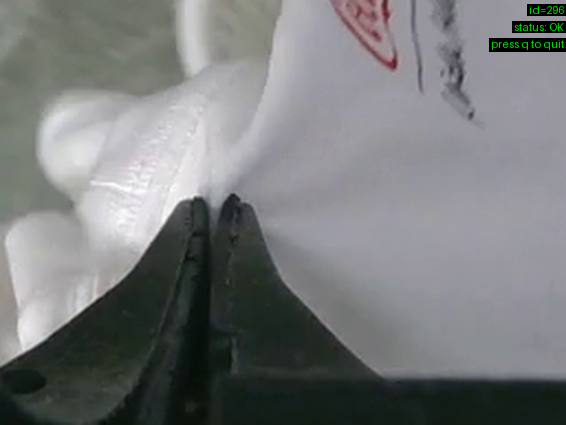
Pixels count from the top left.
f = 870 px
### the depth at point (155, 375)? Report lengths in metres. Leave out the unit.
0.079

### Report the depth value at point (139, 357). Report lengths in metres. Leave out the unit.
0.083

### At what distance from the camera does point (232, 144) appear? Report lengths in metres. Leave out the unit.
0.156

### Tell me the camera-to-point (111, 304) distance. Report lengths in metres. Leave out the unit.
0.098

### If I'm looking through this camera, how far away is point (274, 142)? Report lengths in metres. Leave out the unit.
0.154

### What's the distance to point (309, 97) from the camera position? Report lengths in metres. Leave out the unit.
0.162

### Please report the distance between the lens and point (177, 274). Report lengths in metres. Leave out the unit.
0.108

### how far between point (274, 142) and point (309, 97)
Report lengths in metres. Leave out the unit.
0.013

